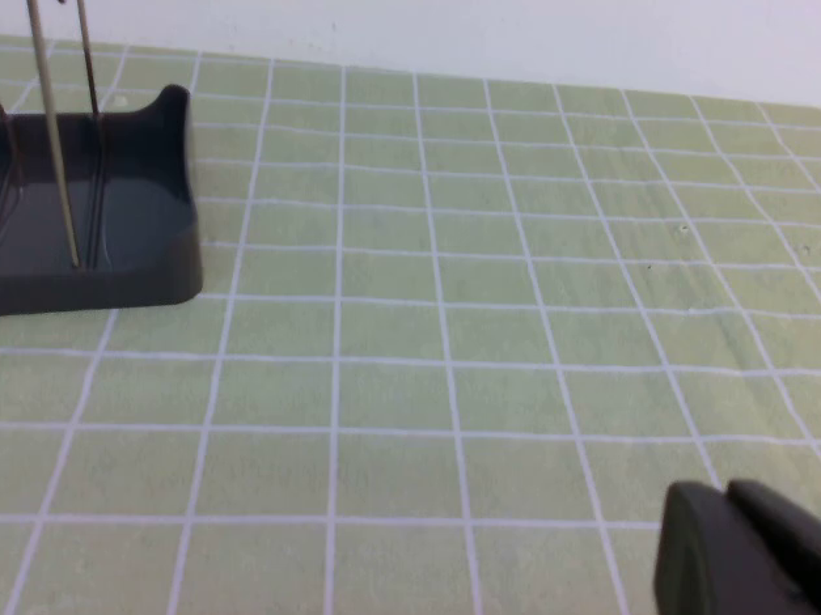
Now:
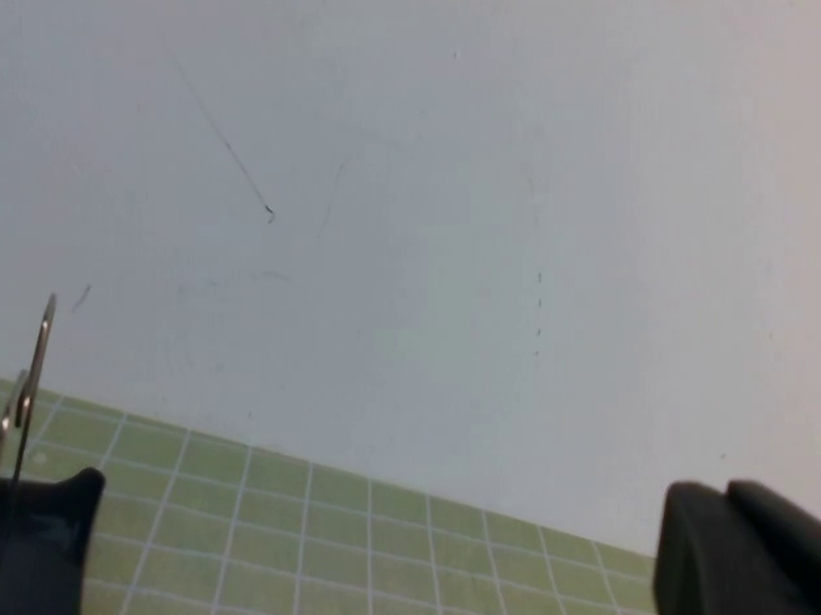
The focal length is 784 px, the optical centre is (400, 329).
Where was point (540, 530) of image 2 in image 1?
[691, 99]
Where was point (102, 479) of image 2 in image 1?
[186, 92]
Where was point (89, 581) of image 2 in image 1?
[203, 199]
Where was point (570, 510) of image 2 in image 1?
[726, 69]
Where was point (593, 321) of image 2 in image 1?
out of view
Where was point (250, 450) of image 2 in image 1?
[344, 70]
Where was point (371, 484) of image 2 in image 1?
[486, 83]
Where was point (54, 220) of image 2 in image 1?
out of view
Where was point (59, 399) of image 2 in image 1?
[125, 48]
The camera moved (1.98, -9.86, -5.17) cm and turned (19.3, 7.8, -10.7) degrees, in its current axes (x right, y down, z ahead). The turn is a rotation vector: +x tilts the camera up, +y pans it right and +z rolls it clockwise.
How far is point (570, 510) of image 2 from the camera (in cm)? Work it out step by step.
In image 1: (726, 69)
Lens distortion: small
With the camera's turn undone = (726, 69) rotated by (-19.3, -7.8, 10.7) degrees = (612, 396)
Parallax in y = 396 - 510 = -114 px
Pixels from centre = 396 - 329 = 67 px
Depth = (focal length * move down - pixels from centre * move ahead) / parallax = (784 * (-9.86) - 67 * (-5.17)) / (-114) = (-7730.24 - (-346.39)) / (-114) = -7383.85 / (-114) = 64.8 cm
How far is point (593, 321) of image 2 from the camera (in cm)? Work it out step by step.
In image 1: out of view, so can't triangulate
Depth by eye ≈ 57.2 cm
